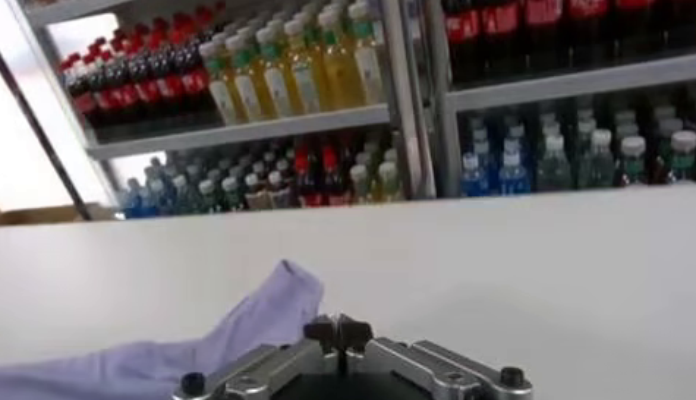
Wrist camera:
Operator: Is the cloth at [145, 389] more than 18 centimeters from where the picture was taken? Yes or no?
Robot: Yes.
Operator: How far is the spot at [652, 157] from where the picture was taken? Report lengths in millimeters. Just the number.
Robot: 990
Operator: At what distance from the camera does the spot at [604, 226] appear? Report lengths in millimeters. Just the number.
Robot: 422
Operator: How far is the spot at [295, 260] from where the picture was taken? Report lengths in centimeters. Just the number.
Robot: 48.8
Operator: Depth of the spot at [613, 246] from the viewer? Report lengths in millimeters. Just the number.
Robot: 399
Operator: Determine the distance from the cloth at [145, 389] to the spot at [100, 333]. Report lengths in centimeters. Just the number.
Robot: 14.7
